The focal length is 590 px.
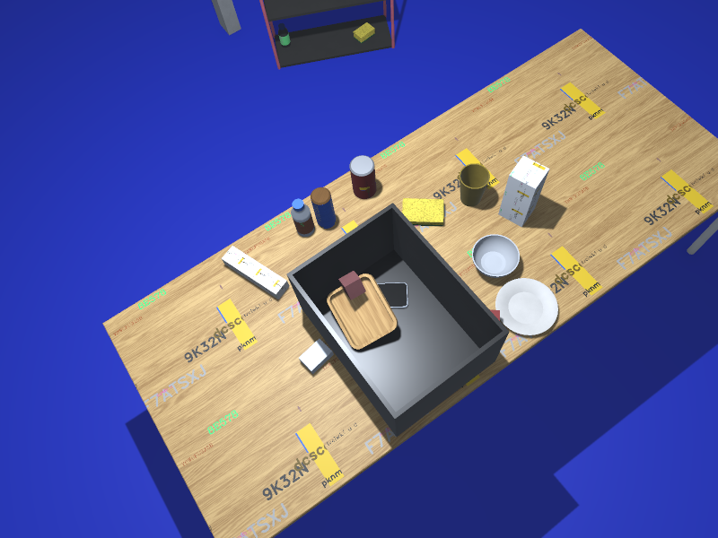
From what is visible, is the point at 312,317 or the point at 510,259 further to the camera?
the point at 510,259

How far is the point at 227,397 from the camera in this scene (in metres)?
1.440

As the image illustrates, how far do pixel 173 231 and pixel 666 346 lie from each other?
1942mm

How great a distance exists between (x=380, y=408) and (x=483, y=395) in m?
0.890

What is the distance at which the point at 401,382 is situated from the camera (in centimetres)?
142.1

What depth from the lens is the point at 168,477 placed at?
6.676 ft

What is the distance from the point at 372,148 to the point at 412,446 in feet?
4.124

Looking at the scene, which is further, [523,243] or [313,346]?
[523,243]

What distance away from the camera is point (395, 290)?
4.971 ft

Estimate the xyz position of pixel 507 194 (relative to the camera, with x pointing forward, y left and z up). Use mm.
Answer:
(1495, -376, 190)

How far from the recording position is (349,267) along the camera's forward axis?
4.872ft

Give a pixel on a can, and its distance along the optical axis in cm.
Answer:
[323,207], 151.4 cm

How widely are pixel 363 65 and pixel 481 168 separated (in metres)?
1.422

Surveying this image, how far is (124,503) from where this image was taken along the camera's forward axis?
2.009 metres

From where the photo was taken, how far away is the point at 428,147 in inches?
67.23

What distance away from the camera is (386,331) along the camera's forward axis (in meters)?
1.431

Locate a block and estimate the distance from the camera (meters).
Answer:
(316, 356), 1.437 meters

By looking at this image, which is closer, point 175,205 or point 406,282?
point 406,282

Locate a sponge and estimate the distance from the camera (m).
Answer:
(424, 212), 1.591 m

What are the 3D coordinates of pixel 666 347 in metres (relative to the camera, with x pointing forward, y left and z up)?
(2.098, -1.091, -0.279)
